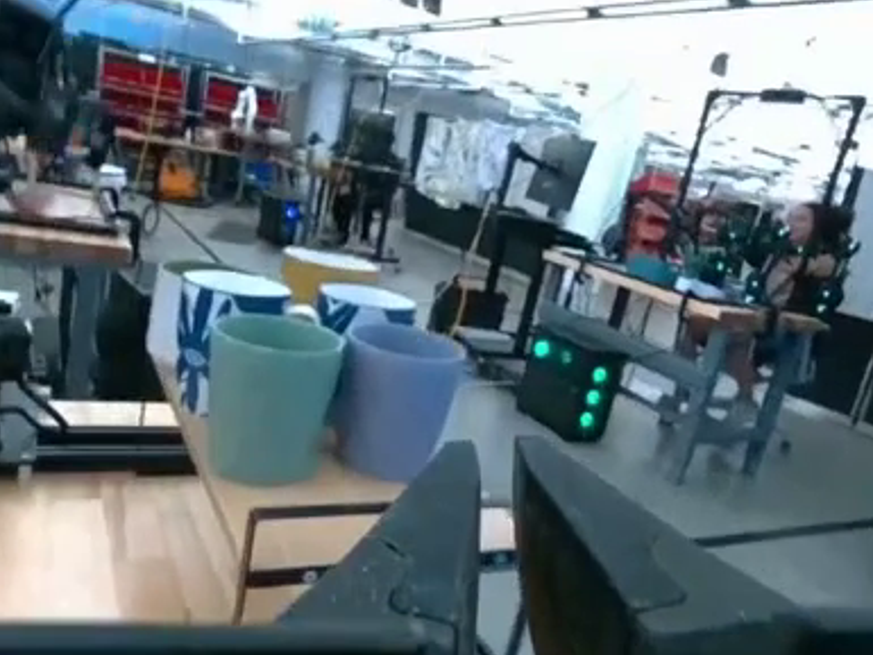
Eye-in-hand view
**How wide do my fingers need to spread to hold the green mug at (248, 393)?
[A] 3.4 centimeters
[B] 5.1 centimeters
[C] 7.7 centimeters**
[C] 7.7 centimeters

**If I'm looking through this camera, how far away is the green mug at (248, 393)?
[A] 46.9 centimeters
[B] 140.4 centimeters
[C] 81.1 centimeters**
[A] 46.9 centimeters

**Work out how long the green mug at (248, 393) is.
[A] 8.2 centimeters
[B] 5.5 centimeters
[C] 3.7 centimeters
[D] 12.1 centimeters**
[D] 12.1 centimeters

